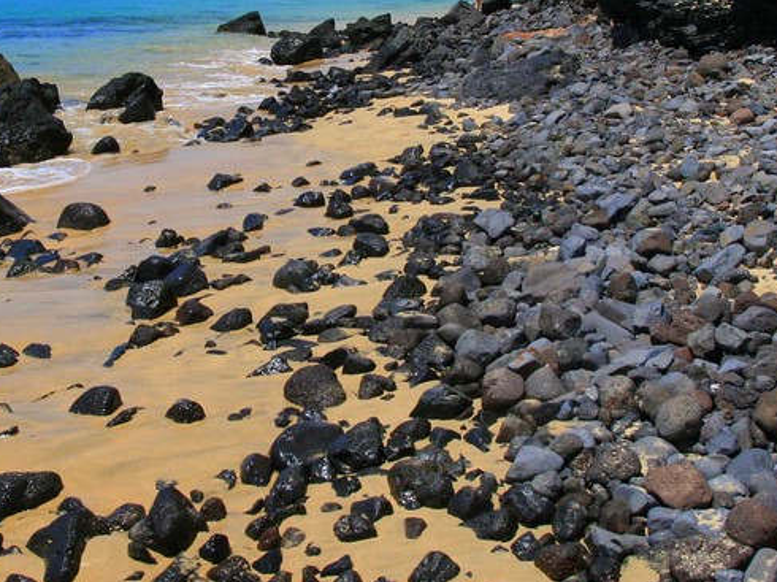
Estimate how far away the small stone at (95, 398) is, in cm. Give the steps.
Edge pixels: (70, 405), (122, 405)
Real size ≈ 27.5 cm
Apparent size = 122 - 70 = 52 px
Focal length ≈ 1000 px
Depth = focal length · real size / apparent size = 1000 · 27.5 / 52 = 528.8 cm
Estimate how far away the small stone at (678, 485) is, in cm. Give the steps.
Edge pixels: (644, 486), (710, 486)
Real size ≈ 23.9 cm
Apparent size = 710 - 644 = 66 px
Depth = focal length · real size / apparent size = 1000 · 23.9 / 66 = 362.1 cm
